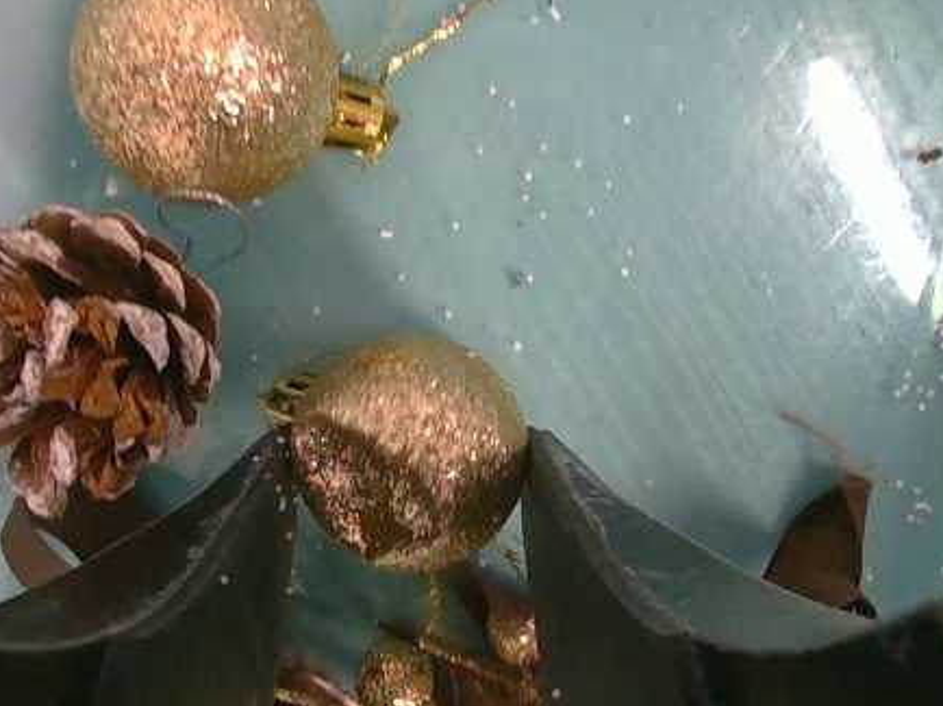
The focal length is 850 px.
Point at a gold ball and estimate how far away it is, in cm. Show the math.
Location: (203, 46)
Endpoints: (70, 55), (338, 78)
Size in the image = sqrt((338 - 70)^2 + (78 - 55)^2) = 269 px
Physical size ≈ 3.7 cm
Depth = focal length * physical size / size in the image = 850 * 3.7 / 269 = 11.7 cm
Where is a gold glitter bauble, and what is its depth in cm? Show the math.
Location: (409, 437)
Endpoints: (369, 345), (455, 561)
Size in the image = sqrt((455 - 369)^2 + (561 - 345)^2) = 232 px
Physical size ≈ 3.6 cm
Depth = focal length * physical size / size in the image = 850 * 3.6 / 232 = 13.2 cm
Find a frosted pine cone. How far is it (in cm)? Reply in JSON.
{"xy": [77, 361], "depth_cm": 12.0}
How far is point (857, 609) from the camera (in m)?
0.143
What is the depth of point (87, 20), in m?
0.116
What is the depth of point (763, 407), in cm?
15.4
